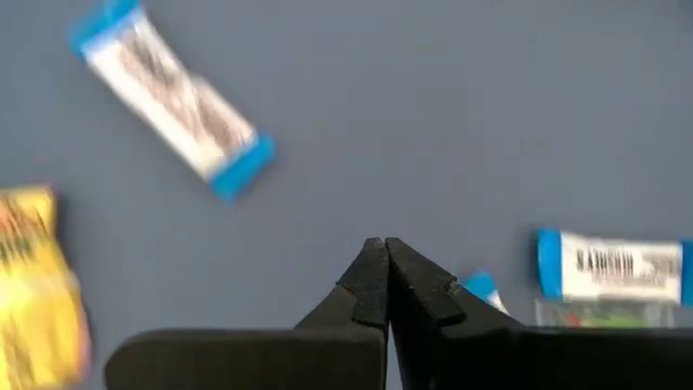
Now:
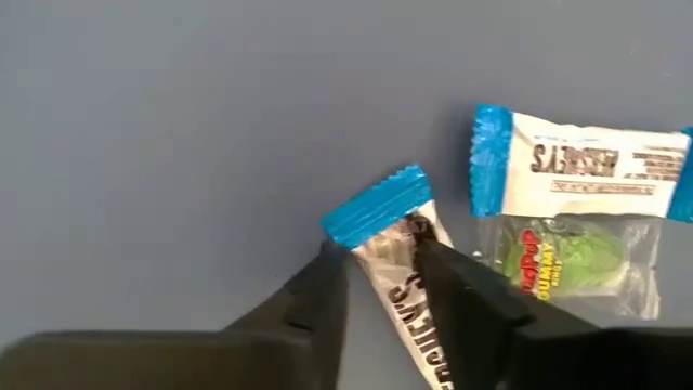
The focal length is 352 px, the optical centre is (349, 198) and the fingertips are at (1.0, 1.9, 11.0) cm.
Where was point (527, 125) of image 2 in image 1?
[570, 240]
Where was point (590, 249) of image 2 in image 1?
[621, 325]
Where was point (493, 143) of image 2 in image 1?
[550, 250]
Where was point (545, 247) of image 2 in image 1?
[585, 323]
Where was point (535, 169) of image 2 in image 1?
[578, 267]
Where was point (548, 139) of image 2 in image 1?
[584, 249]
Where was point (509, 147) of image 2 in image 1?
[560, 254]
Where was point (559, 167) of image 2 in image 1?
[593, 267]
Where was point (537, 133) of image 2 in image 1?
[577, 246]
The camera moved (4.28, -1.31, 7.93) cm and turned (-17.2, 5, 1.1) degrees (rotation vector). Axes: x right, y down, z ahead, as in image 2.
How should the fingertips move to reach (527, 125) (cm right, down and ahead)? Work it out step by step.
In image 1: (570, 240)
Lens distortion: small
Without the rotation = (570, 240) rotated by (17.2, -5, -1.1) degrees = (531, 130)
Parallax in y = 130 - 125 = 5 px, too small to triangulate
Depth by eye ≈ 10.3 cm
Right of the camera = (x - centre x) · depth / focal length = (527 - 349) · 10.3 / 352 = 5.2 cm
Down from the camera = (y - centre y) · depth / focal length = (125 - 198) · 10.3 / 352 = -2.1 cm
Offset = (right, down, depth) - fingertips = (5.2, -2.1, 10.3) - (1.0, 1.9, 11.0) = (4.2, -4.0, -0.7) cm
Between the fingers? no
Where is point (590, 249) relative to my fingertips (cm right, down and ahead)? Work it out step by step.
In image 1: (621, 325)
Lens distortion: small
Without the rotation = (621, 325) rotated by (17.2, -5, -1.1) degrees = (563, 206)
Parallax in y = 206 - 249 = -43 px
Pixels from centre = 206 - 198 = 8 px
Depth = (focal length · move down - pixels from centre · move ahead) / parallax = (352 · (-1.31) - 8 · 7.93) / (-43) = (-461.12 - 63.44) / (-43) = -524.56 / (-43) = 12.2 cm
Right of the camera ≈ 8.5 cm
Down from the camera ≈ 1.8 cm
Offset = (right, down, depth) - fingertips = (8.5, 1.8, 12.2) - (1.0, 1.9, 11.0) = (7.5, -0.1, 1.2) cm
Between the fingers? no
